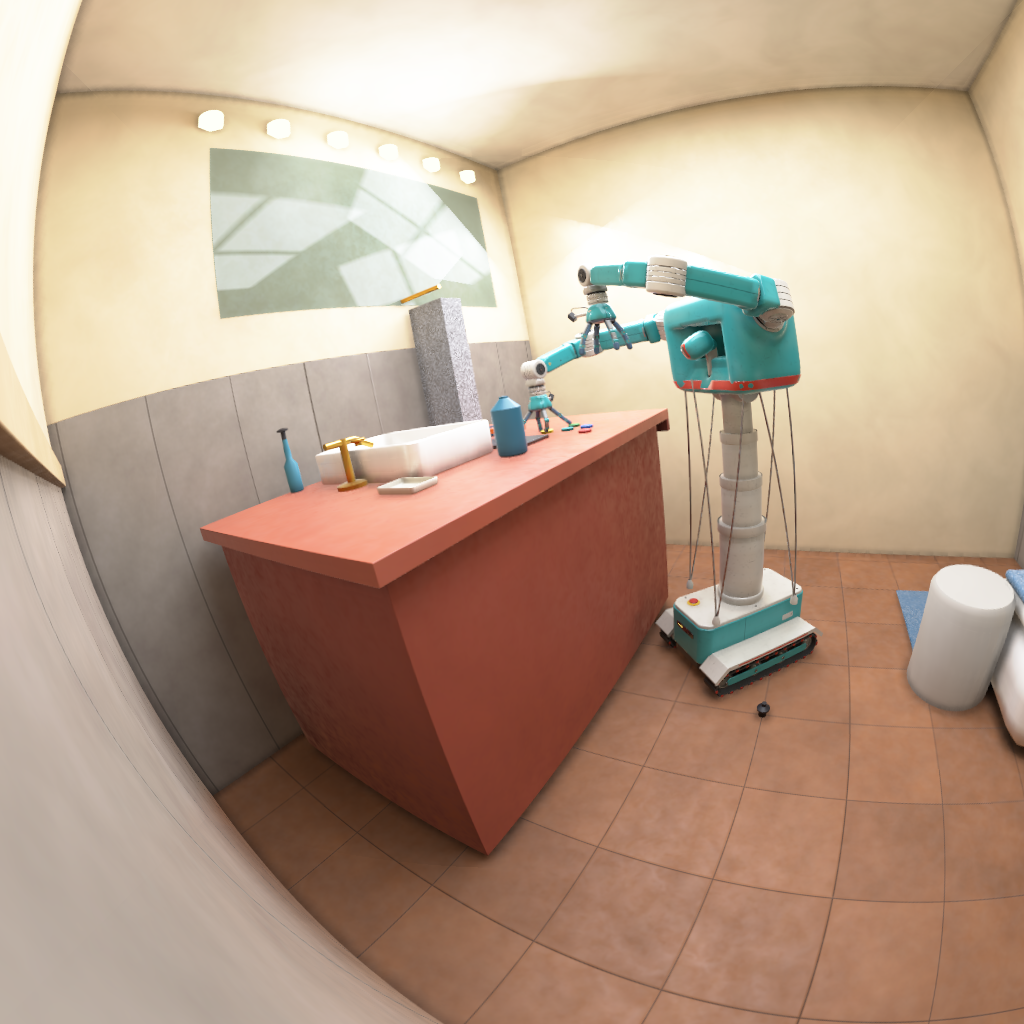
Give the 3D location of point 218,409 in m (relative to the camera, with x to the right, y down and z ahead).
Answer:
(-0.936, -0.327, 1.212)

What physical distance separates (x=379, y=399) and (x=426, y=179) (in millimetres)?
1246

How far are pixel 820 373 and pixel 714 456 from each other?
736mm

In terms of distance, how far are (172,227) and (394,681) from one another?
1.522 metres

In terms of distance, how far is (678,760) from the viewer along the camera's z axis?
1.113 m

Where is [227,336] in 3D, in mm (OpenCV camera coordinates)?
(-933, -575, 1207)

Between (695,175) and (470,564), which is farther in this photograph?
(695,175)

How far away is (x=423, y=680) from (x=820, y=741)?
1157 mm

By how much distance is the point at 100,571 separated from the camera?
2.972 feet

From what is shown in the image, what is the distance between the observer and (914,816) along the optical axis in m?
0.626

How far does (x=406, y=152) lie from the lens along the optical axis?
1.723m

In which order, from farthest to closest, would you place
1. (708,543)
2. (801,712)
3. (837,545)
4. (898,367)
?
(708,543)
(837,545)
(898,367)
(801,712)

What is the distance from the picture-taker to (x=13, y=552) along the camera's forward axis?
131 mm

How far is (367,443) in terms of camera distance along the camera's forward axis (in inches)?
49.07

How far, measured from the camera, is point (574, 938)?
0.661 meters

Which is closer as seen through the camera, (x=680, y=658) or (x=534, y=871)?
(x=534, y=871)

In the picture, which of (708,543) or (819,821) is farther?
(708,543)

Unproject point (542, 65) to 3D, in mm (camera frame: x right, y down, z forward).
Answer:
(129, -1889, 1250)

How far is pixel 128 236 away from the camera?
0.849 meters

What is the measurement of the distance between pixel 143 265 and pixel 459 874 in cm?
193.8

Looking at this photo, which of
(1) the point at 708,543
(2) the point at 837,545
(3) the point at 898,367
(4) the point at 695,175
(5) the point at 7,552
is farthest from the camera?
(1) the point at 708,543

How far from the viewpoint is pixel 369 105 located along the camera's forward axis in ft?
4.430

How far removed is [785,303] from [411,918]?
172.2 centimetres
